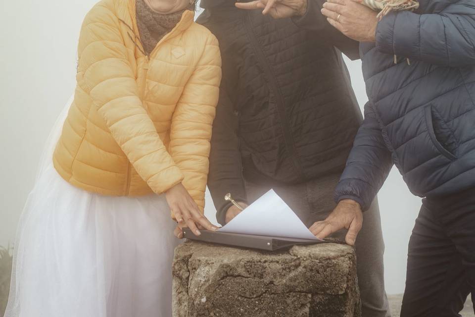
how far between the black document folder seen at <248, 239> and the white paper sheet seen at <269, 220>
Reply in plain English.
Somewhere around 0.06 metres.

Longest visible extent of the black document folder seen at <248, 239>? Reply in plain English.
0.32 metres end to end.

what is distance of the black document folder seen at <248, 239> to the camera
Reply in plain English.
1.62 metres from the camera.

